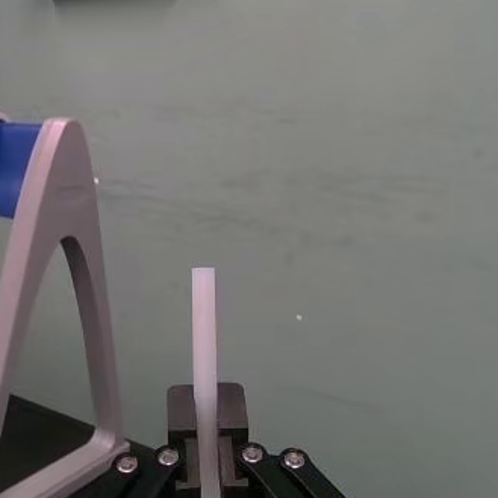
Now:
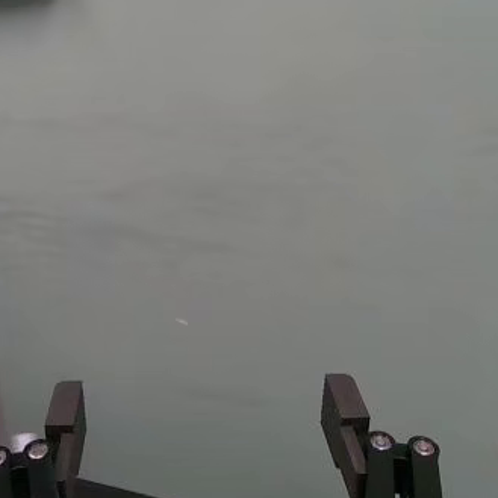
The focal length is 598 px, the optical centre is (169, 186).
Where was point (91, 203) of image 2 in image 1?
[212, 189]
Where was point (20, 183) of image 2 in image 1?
[141, 166]
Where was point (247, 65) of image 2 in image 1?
[386, 48]
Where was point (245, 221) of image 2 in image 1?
[375, 215]
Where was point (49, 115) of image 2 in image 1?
[173, 99]
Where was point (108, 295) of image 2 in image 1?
[224, 284]
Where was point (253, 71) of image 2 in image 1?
[392, 55]
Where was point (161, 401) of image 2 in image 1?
[273, 397]
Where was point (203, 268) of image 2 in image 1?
[326, 262]
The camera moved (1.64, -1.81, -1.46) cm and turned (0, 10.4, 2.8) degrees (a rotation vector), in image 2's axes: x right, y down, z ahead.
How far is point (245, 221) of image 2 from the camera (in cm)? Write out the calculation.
Same point in image 1: (375, 215)
Lens distortion: small
With the camera's turn undone = (375, 215) rotated by (0, -10.4, -2.8) degrees = (261, 207)
Disparity in x = 261 - 245 = 16 px
Pixels from centre = 261 - 169 = 92 px
Depth = (focal length × move right - pixels from centre × move ahead) / disparity = (598 × 1.64 - 92 × (-1.46)) / 16 = (980.72 - (-134.32)) / 16 = 1115.04 / 16 = 69.7 cm
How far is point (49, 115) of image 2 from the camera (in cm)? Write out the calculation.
Same point in image 1: (173, 99)
Lens distortion: small
With the camera's turn undone = (173, 99) rotated by (0, -10.4, -2.8) degrees = (59, 100)
Disparity in y = 100 - 115 = -15 px
Pixels from centre = 100 - 186 = -86 px
Depth = (focal length × move down - pixels from centre × move ahead) / disparity = (598 × (-1.81) - (-86) × (-1.46)) / (-15) = (-1082.38 - 125.56) / (-15) = -1207.94 / (-15) = 80.5 cm
